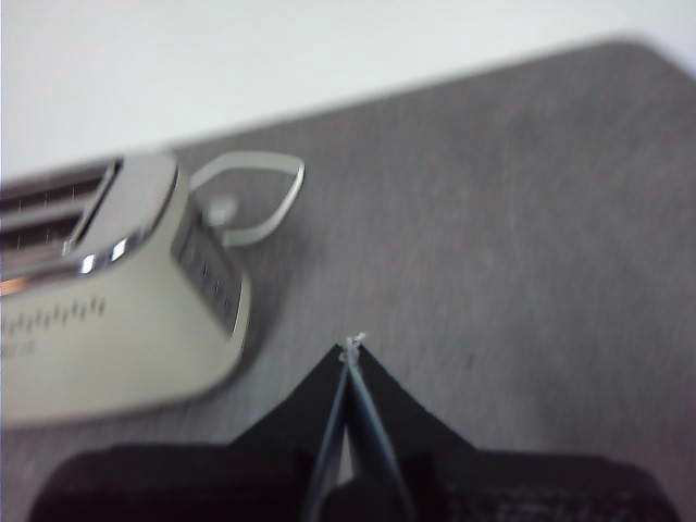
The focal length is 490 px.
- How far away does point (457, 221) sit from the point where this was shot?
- 525 mm
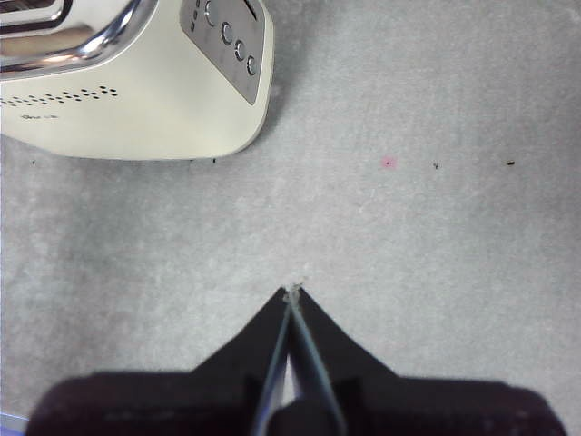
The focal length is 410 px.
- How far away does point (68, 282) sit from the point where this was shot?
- 407 mm
